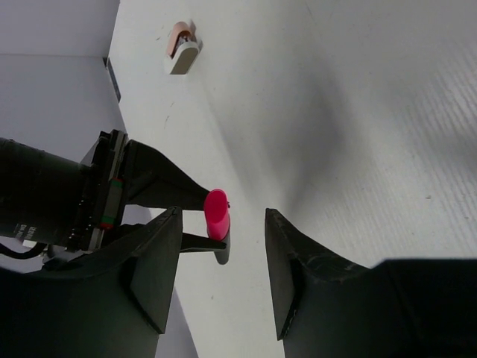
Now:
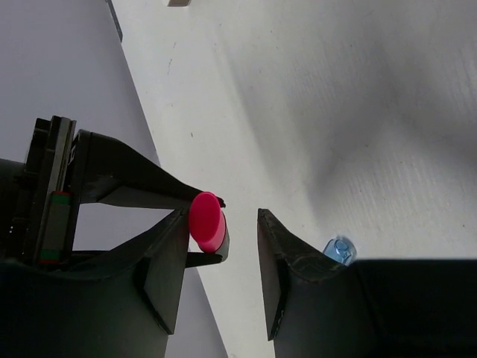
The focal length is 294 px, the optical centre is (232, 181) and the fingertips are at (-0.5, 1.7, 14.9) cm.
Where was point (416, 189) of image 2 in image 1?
[376, 208]
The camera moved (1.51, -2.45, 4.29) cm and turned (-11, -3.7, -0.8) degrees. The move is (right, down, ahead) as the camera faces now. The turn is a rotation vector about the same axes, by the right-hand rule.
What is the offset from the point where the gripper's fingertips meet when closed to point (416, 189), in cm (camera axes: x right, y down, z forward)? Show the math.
Same point in image 1: (376, 208)
Lens distortion: small
Without the rotation = (376, 208) rotated by (11, 3.7, 0.8) degrees = (400, 154)
Disparity in y = 154 - 189 = -35 px
Pixels from centre = 154 - 181 = -27 px
Depth = (focal length * move down - pixels from centre * move ahead) / disparity = (294 * (-2.45) - (-27) * 4.29) / (-35) = (-720.3 - (-115.83)) / (-35) = -604.47 / (-35) = 17.3 cm
Right of the camera = (x - centre x) * depth / focal length = (416 - 232) * 17.3 / 294 = 10.8 cm
Down from the camera = (y - centre y) * depth / focal length = (189 - 181) * 17.3 / 294 = 0.5 cm
Offset = (right, down, depth) - fingertips = (10.8, 0.5, 17.3) - (-0.5, 1.7, 14.9) = (11.3, -1.2, 2.4) cm
Between the fingers? no
